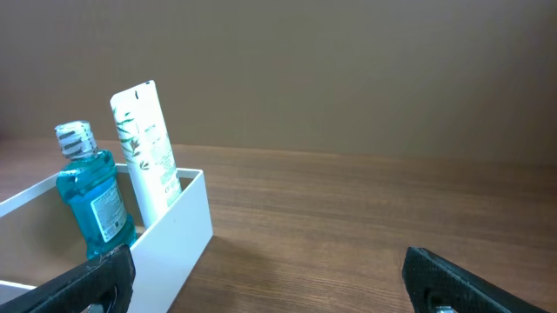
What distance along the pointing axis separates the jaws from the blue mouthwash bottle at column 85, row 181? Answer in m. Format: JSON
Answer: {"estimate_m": 0.178}
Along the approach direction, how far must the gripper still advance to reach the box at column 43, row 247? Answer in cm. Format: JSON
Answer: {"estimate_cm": 18.8}
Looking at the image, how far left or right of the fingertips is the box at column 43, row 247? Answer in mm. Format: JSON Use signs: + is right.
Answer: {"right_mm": -282}
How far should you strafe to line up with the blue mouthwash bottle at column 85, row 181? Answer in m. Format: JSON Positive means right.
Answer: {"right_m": -0.197}
